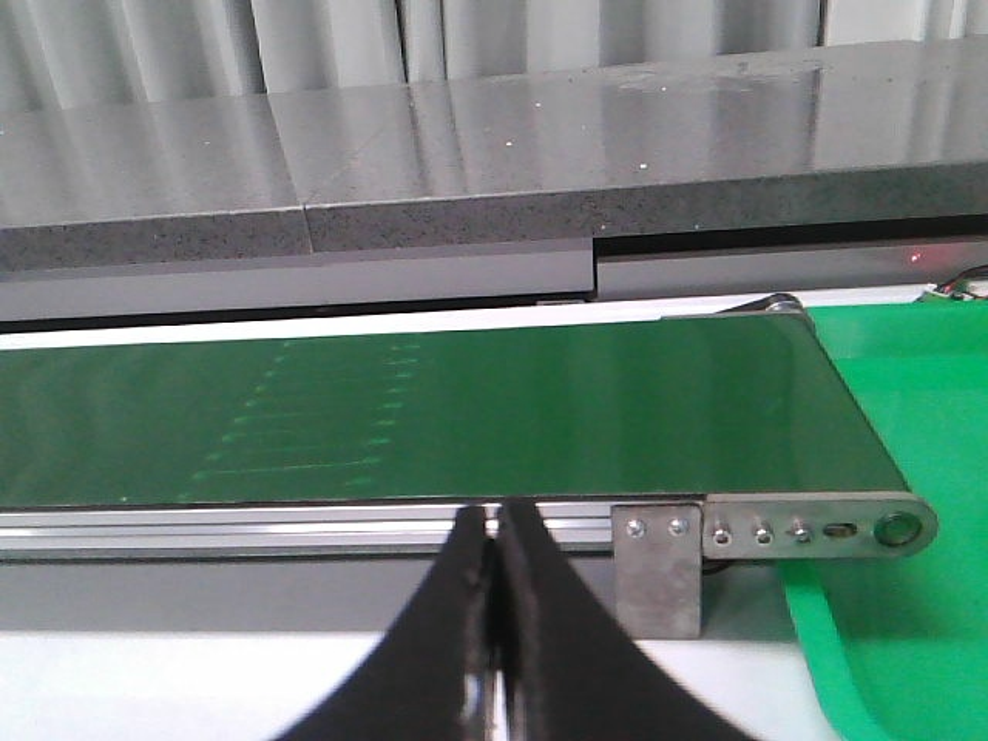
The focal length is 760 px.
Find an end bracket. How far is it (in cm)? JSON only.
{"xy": [659, 568], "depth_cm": 30.1}
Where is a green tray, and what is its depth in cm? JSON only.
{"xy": [896, 647], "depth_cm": 30.0}
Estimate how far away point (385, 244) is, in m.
0.592
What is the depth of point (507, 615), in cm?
9.0
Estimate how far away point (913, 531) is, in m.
0.280
